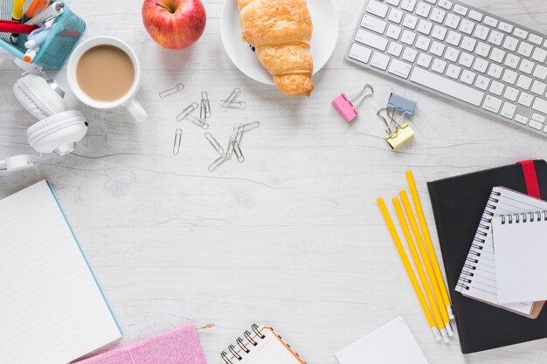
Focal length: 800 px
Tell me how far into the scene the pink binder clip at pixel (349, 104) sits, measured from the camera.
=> 96.8 cm
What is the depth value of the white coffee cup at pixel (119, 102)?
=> 92.0 cm
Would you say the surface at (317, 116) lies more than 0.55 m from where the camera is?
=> yes
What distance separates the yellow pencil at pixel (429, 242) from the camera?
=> 98.0 cm
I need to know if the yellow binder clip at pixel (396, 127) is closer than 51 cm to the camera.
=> no
